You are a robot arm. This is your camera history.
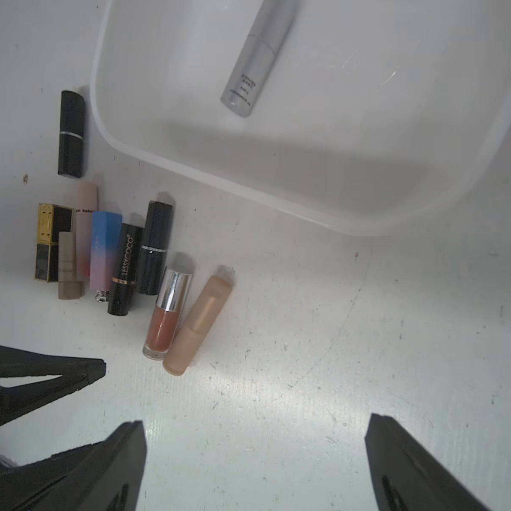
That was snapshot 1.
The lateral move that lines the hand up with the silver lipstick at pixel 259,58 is 1.0 cm to the right.
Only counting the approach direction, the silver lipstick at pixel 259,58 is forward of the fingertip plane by 18.4 cm.
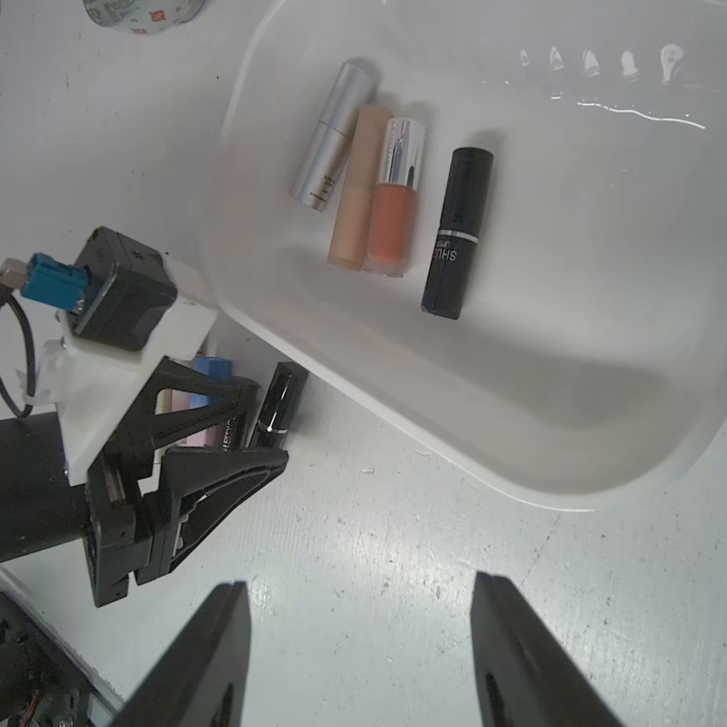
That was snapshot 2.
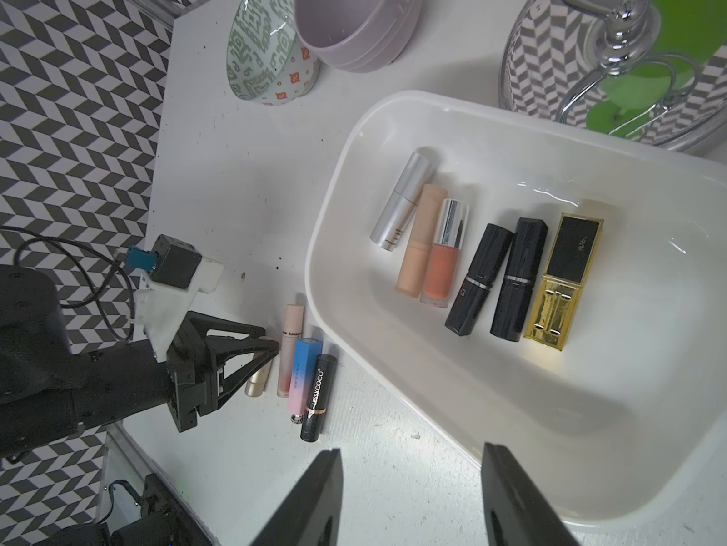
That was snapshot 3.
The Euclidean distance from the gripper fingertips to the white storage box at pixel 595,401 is 15.3 cm.
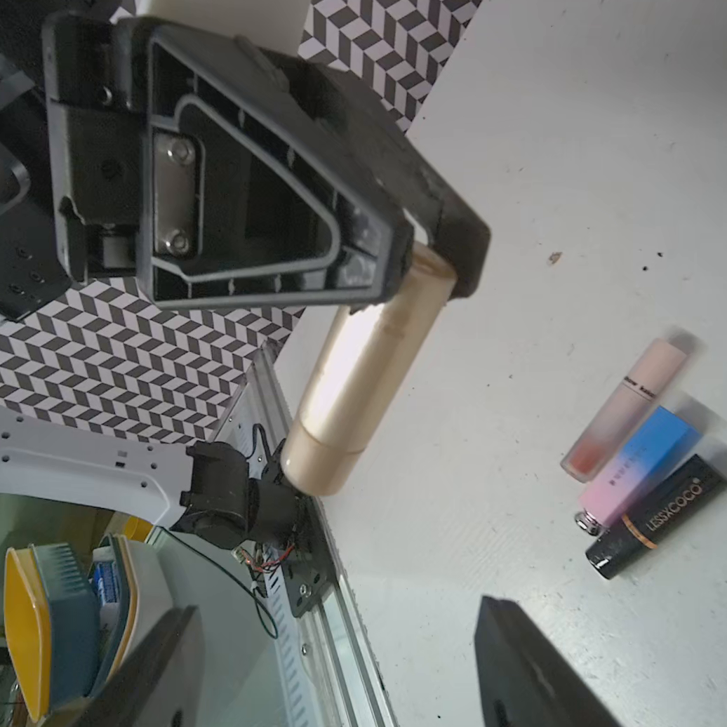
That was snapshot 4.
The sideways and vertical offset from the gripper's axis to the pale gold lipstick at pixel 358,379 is 0.7 cm to the right and 3.2 cm up.
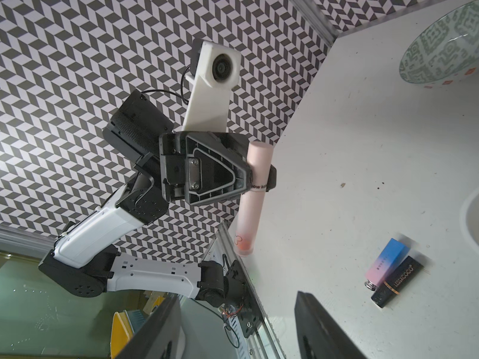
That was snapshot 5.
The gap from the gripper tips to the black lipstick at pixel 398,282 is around 29.7 cm.
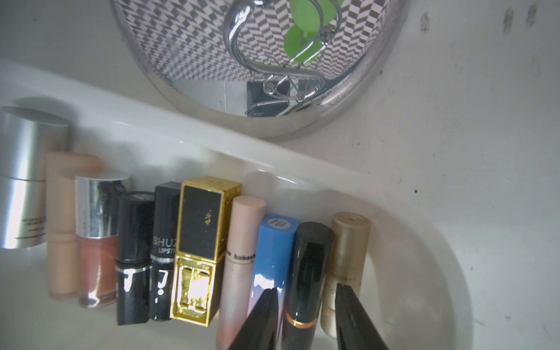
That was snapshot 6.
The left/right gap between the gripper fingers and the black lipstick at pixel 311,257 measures 0.4 cm to the right.
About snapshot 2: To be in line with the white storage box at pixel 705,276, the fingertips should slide 14.3 cm to the right.
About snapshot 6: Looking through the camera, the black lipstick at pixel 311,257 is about 10.1 cm away.
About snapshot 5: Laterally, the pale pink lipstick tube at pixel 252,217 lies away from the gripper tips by 1.8 cm to the right.
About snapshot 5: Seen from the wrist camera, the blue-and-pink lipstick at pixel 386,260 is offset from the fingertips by 22.7 cm to the right.
